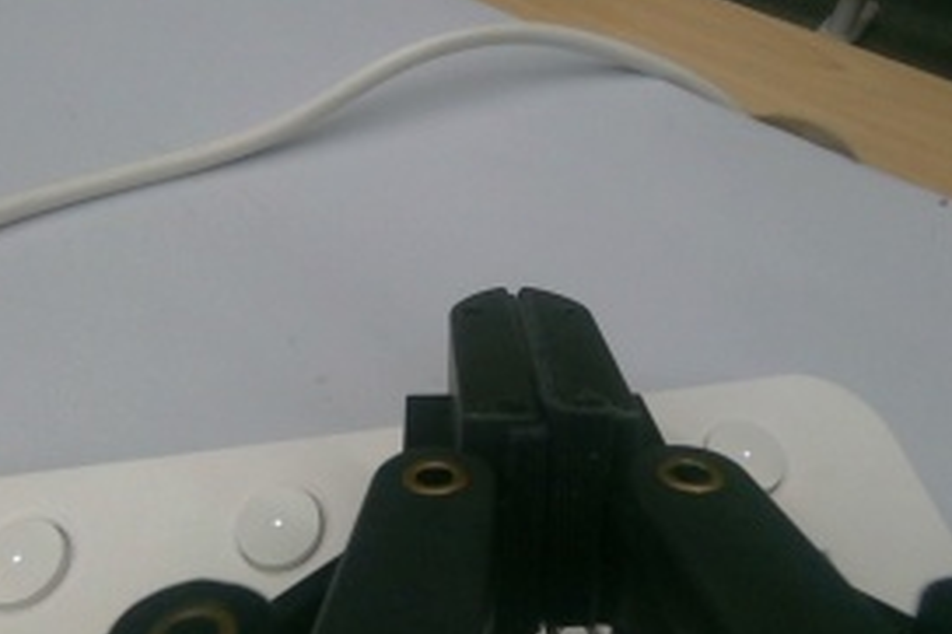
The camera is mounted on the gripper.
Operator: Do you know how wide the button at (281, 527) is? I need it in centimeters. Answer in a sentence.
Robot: Side to side, the width of the button at (281, 527) is about 1.5 centimeters.
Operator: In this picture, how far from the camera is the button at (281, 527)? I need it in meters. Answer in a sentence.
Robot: The camera is separated from the button at (281, 527) by 0.128 meters.
